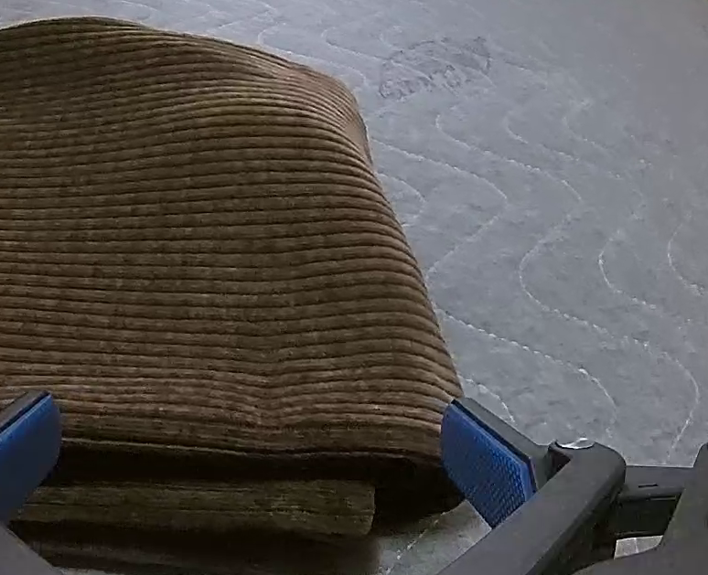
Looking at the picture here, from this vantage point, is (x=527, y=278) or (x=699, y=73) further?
(x=699, y=73)

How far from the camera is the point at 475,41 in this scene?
1.924 feet

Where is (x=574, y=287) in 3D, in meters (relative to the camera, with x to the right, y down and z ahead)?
(0.111, 0.001, 0.330)

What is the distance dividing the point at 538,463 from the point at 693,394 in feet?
0.72

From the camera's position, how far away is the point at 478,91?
49.5cm

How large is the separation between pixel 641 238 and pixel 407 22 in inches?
13.39

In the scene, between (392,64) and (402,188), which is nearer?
(402,188)

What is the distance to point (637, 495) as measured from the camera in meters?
0.09

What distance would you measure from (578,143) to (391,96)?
13.6cm

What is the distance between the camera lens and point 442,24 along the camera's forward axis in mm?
610

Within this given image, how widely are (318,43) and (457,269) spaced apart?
306mm

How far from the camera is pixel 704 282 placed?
0.35 m

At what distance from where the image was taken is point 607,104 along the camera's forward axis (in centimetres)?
51.5

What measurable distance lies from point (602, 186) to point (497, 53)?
0.700ft

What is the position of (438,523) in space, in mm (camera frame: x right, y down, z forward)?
(28, 75, 209)

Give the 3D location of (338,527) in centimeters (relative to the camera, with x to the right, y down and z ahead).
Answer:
(-0.3, 7.0, 19.2)

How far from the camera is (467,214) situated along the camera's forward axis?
0.37 meters

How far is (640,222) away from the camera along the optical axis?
15.11 inches

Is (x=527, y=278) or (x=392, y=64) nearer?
(x=527, y=278)

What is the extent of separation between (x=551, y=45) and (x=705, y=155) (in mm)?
200

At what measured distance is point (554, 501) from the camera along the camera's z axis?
0.08 meters
